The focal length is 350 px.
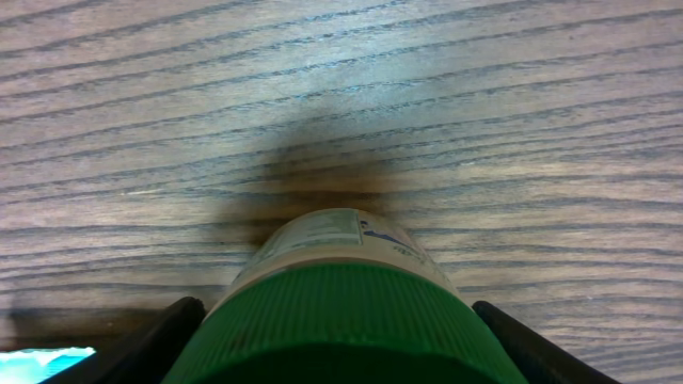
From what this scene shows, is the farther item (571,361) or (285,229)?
(285,229)

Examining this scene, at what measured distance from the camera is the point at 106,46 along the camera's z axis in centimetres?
11.5

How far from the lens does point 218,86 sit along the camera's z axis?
0.117 metres

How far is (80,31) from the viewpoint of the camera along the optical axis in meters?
0.115

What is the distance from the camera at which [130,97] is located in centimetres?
11.7

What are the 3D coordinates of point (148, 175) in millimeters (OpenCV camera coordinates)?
(-66, -5, 120)

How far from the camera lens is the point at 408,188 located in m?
0.121

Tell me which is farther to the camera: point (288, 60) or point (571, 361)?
point (288, 60)

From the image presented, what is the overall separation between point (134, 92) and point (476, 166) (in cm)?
12.0

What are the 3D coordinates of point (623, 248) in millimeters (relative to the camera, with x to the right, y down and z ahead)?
(103, 21, 124)

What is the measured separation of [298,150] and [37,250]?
0.331 feet

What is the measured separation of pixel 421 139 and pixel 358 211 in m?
0.033

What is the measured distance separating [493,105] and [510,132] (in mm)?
11

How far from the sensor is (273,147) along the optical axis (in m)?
0.119

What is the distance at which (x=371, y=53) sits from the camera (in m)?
0.116

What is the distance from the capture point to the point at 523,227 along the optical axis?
123 millimetres

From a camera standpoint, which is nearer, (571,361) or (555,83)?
(571,361)
